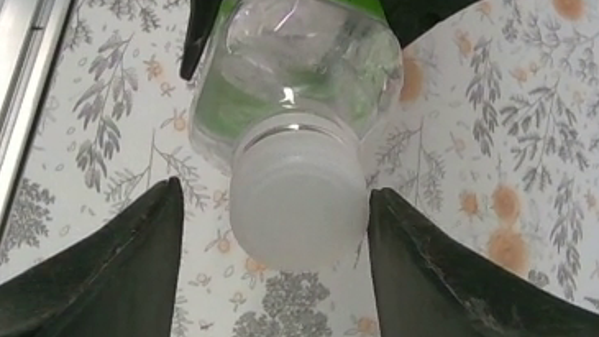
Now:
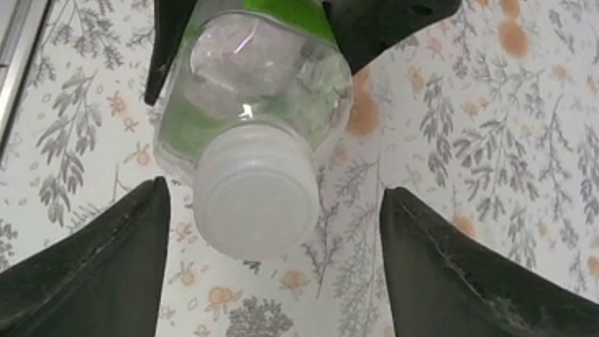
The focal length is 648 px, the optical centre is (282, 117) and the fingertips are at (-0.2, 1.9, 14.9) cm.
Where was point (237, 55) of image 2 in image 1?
[277, 32]
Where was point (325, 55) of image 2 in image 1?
[373, 30]
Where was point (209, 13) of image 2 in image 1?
out of view
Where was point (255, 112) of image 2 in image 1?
[296, 97]
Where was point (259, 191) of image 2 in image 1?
[296, 190]
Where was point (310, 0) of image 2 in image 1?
out of view
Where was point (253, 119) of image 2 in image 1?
[295, 106]
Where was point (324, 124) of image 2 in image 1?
[370, 105]
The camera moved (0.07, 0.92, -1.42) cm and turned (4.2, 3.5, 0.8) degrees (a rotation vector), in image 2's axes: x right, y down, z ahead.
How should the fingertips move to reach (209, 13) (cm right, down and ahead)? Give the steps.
Same point in image 1: out of view, so can't triangulate
Depth by eye ≈ 21.0 cm
Right of the camera = (x - centre x) * depth / focal length = (209 - 282) * 21.0 / 648 = -2.4 cm
Down from the camera = (y - centre y) * depth / focal length = (13 - 117) * 21.0 / 648 = -3.4 cm
From the fingertips = (right, down, depth) - fingertips = (-2.4, -3.4, 21.0) - (-0.2, 1.9, 14.9) = (-2.2, -5.3, 6.1) cm
Between the fingers? no
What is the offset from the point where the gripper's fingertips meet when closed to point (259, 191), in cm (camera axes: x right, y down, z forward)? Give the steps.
Same point in image 1: (296, 190)
Lens distortion: small
Without the rotation = (296, 190) rotated by (-4.2, -3.5, -0.8) degrees = (258, 239)
Parallax in y = 239 - 191 = 48 px
Pixels from centre = 239 - 117 = 122 px
Depth = (focal length * move down - pixels from centre * move ahead) / parallax = (648 * 0.92 - 122 * (-1.42)) / 48 = (596.16 - (-173.24)) / 48 = 769.4 / 48 = 16.0 cm
Right of the camera = (x - centre x) * depth / focal length = (259 - 282) * 16.0 / 648 = -0.6 cm
Down from the camera = (y - centre y) * depth / focal length = (191 - 117) * 16.0 / 648 = 1.8 cm
From the fingertips = (right, down, depth) - fingertips = (-0.6, 1.8, 16.0) - (-0.2, 1.9, 14.9) = (-0.4, -0.1, 1.1) cm
Between the fingers? maybe
